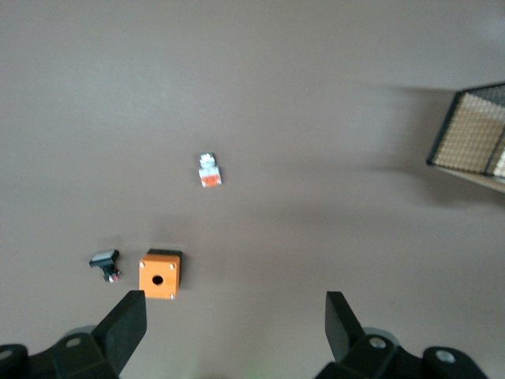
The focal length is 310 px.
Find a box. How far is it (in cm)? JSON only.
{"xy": [159, 273], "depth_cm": 59.3}
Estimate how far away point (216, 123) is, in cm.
60.1
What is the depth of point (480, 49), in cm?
59.8
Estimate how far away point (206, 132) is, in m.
0.60
